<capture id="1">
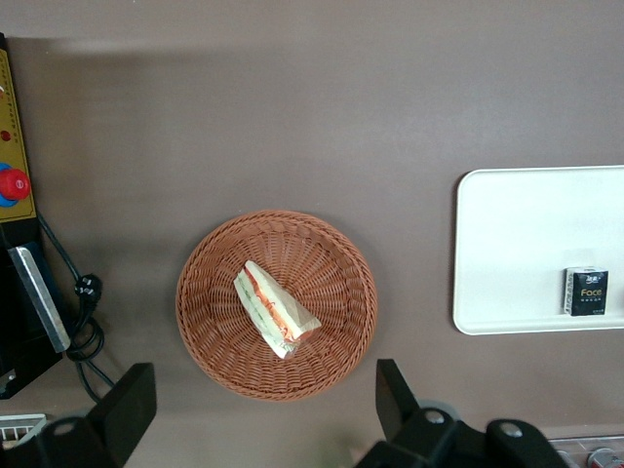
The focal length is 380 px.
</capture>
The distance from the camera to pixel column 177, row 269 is 59.5cm.
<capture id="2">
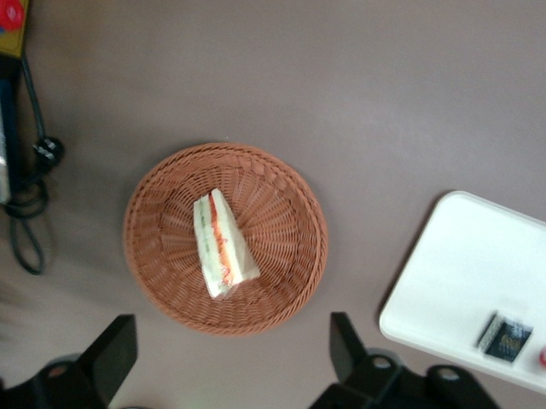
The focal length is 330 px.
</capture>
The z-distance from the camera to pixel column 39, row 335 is 57.8cm.
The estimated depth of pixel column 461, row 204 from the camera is 50.7cm.
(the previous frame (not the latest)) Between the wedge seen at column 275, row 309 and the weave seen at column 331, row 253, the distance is 12.4cm.
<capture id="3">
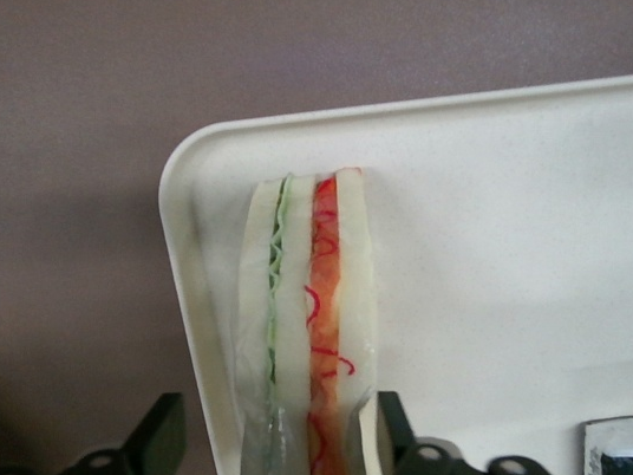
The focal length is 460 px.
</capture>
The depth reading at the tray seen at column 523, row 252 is 20.5cm.
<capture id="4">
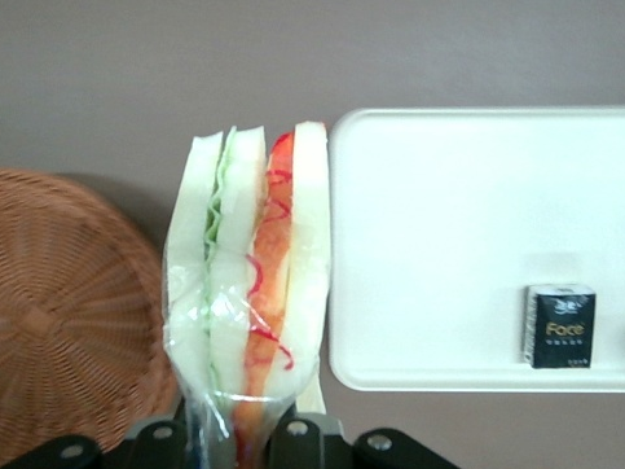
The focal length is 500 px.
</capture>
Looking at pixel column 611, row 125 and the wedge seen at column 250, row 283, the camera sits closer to the wedge seen at column 250, row 283.
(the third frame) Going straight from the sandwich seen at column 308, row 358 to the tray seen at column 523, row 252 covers 11.9cm.
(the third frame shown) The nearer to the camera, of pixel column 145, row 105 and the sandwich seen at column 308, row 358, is the sandwich seen at column 308, row 358.
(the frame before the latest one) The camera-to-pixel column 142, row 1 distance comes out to 19.7cm.
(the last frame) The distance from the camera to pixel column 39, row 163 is 46.3cm.
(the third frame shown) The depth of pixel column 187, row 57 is 20.0cm.
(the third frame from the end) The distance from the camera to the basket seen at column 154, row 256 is 51.5cm.
